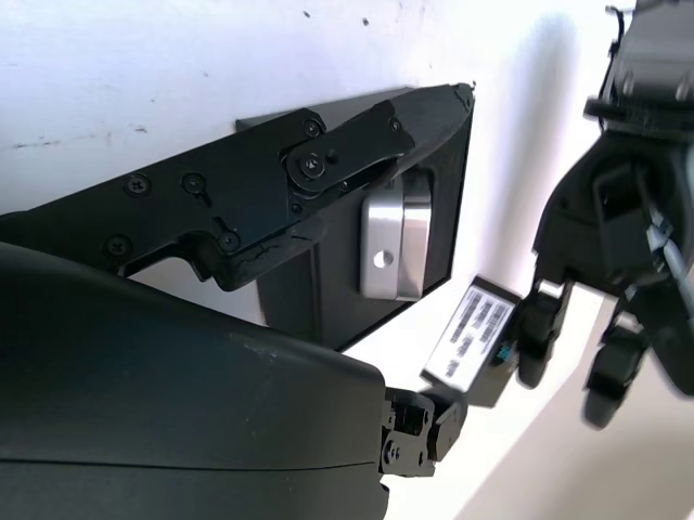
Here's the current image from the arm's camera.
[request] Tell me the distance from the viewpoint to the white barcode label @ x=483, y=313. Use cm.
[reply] I'd say 32.2cm.
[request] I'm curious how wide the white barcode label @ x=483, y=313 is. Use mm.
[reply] Close to 34mm.
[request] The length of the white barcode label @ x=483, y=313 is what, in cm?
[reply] About 7.5cm, I think.
